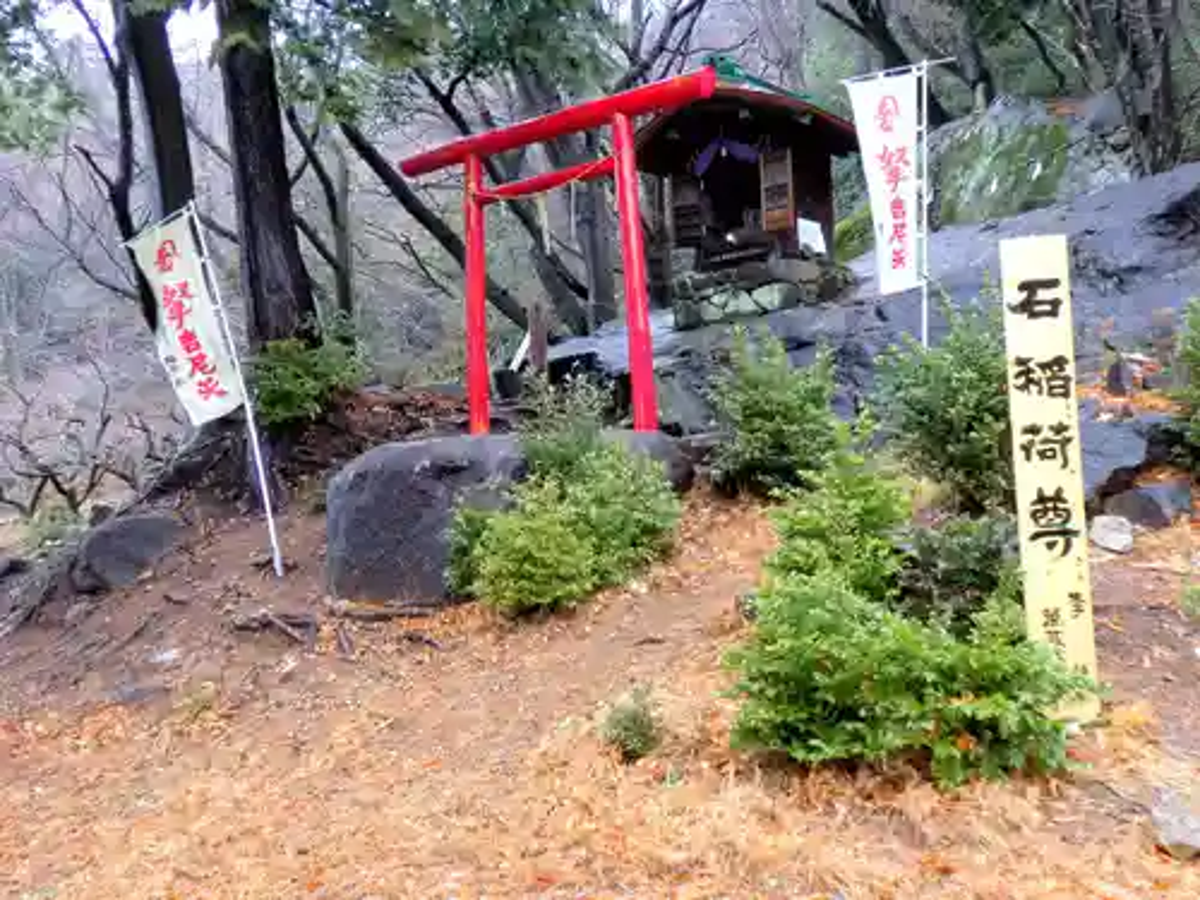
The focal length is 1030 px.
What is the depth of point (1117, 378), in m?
7.473
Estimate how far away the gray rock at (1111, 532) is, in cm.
580.9
